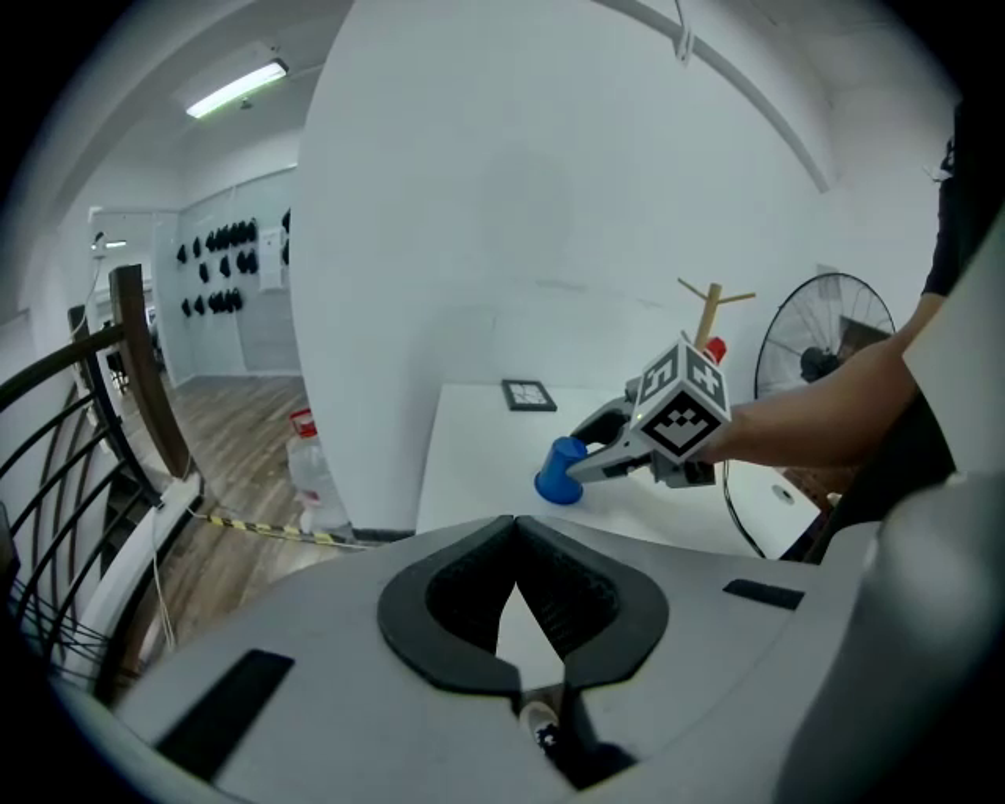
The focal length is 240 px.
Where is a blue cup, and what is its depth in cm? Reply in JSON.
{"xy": [561, 471], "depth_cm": 29.7}
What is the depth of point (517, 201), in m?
0.459
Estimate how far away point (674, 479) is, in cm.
21.7
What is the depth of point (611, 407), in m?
0.301
